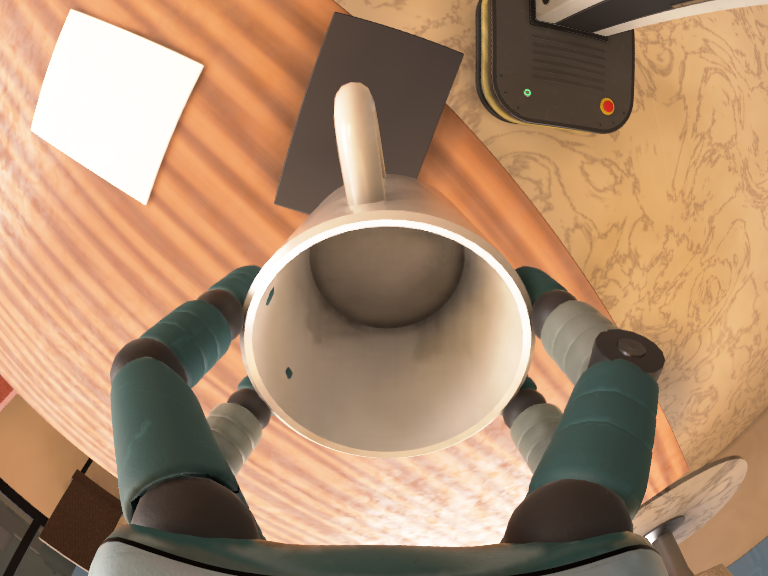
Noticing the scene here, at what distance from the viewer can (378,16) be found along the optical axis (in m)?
0.903

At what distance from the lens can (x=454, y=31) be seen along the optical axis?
0.921 metres

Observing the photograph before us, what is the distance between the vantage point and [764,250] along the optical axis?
1.196 metres

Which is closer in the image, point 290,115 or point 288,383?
point 288,383

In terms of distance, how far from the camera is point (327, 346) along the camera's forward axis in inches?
6.54

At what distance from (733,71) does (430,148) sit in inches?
65.80

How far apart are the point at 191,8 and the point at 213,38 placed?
0.057m

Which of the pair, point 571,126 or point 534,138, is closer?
point 571,126

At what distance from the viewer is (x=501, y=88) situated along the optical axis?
787 mm

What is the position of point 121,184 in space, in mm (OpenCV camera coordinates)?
(-357, -141, 401)

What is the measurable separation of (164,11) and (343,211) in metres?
0.468

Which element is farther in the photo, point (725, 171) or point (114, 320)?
point (725, 171)

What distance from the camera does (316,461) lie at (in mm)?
627

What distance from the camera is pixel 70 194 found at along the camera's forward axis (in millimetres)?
406

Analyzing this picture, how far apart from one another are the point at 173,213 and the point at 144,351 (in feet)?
1.438

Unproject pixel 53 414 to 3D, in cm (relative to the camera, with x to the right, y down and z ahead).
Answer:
(-83.1, 31.8, 62.6)

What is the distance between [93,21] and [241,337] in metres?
0.550

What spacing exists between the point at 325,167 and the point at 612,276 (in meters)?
1.322

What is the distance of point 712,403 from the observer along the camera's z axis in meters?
1.650

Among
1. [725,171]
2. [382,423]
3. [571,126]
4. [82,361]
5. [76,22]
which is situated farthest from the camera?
[725,171]

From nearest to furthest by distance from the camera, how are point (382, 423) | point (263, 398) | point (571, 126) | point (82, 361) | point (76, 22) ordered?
point (263, 398) < point (382, 423) < point (76, 22) < point (82, 361) < point (571, 126)

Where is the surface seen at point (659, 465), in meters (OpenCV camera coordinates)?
(0.713, 0.459, 0.692)

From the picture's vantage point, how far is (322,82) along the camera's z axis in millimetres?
332
